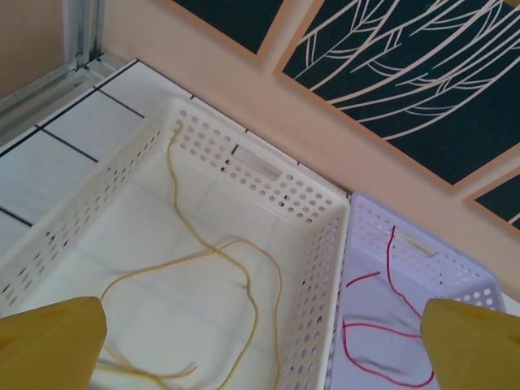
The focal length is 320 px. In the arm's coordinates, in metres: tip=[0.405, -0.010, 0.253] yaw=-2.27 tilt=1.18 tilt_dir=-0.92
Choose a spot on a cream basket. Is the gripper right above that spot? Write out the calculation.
Cream basket: pixel (268, 174)
Going straight down, the gripper lands: below the image
Offset right in the image ≈ 0.101 m
Offset up in the image ≈ 0.240 m
Image right, in the arm's axes = (cos(yaw), sin(yaw)) = (cos(-2.27), sin(-2.27)) = (-0.644, -0.765)
Image up, in the arm's axes = (-sin(yaw), cos(yaw)) = (0.765, -0.644)
Move = offset right × image right + offset up × image up = 0.101 × (-0.644, -0.765) + 0.240 × (0.765, -0.644) = (0.119, -0.232) m
Target = tip + move = (0.405, -0.010) + (0.119, -0.232) = (0.524, -0.242) m
Length of the move = √(0.119² + (-0.232)²) = 0.261 m
Lined up (within 0.02 m)? 0.261 ≥ 0.02, so no
